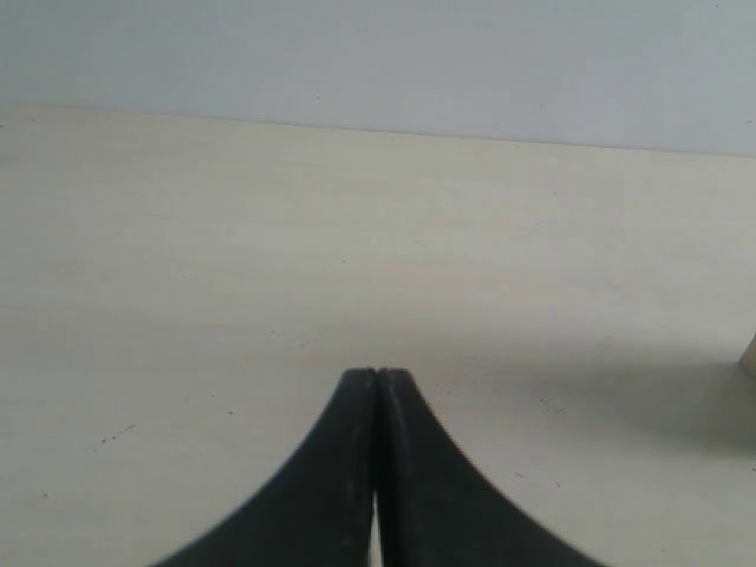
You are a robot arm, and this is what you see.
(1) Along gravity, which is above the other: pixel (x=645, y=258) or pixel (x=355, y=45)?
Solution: Pixel (x=355, y=45).
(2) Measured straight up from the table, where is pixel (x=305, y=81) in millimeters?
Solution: 50 millimetres.
